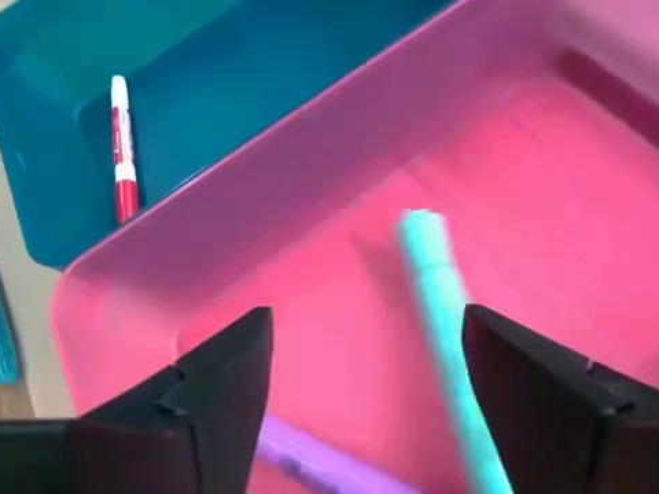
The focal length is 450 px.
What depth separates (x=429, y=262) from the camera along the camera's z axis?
0.630ft

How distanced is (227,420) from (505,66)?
0.673 feet

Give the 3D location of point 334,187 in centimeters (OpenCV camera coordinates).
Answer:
(0.2, -2.8, 21.1)

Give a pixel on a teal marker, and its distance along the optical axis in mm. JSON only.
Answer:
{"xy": [445, 334], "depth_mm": 182}

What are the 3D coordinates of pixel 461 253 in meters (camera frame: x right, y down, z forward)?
(0.060, 0.003, 0.200)

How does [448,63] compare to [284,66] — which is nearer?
[448,63]

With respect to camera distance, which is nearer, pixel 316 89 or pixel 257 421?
pixel 257 421

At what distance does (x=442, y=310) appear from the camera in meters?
0.185

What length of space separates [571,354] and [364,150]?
14.3 cm

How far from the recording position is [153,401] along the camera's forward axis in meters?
0.062

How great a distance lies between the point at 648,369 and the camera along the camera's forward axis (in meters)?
0.165

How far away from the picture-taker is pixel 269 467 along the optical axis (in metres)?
0.183

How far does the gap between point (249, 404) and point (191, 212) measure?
109mm

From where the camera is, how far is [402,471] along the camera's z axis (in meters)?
0.171

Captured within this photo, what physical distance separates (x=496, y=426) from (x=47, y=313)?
24.5cm

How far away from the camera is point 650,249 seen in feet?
0.593

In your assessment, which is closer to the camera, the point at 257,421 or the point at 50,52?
the point at 257,421

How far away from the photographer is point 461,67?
0.640ft
